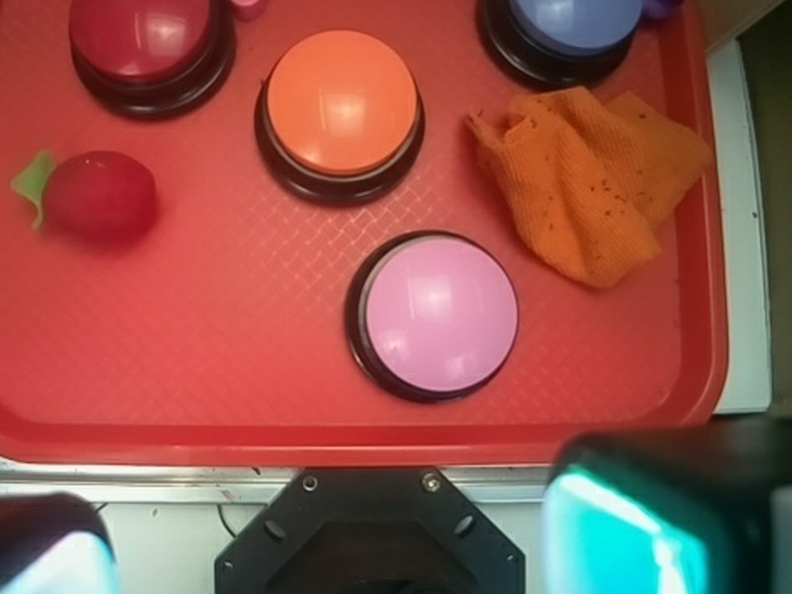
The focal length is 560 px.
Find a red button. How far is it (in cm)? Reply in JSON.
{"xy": [149, 27], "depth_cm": 25.6}
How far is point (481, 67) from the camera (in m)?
0.291
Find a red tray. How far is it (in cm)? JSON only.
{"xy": [206, 389], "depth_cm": 27.9}
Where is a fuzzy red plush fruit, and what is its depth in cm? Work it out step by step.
Position in the image: (99, 196)
Endpoints: (85, 153), (85, 238)
Apparent size = 238 − 153 = 85 px
Physical size ≈ 3.9 cm
Distance from the camera = focal length × physical size ÷ apparent size = 560 × 3.9 ÷ 85 = 25.7 cm
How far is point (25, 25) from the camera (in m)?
0.286
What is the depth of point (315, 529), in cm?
26.5
